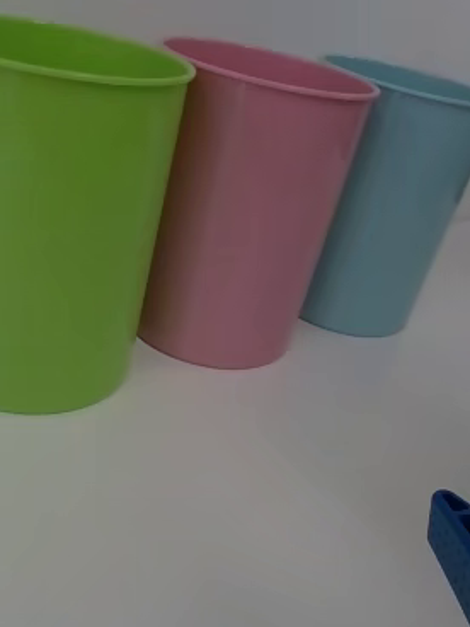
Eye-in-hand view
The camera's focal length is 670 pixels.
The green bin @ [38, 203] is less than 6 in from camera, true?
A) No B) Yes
A) No

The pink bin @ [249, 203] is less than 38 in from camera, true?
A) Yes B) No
A) Yes

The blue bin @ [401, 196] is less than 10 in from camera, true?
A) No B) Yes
A) No

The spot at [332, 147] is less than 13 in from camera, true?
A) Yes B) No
B) No

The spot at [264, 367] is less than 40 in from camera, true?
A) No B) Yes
B) Yes

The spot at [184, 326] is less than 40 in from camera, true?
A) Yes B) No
A) Yes

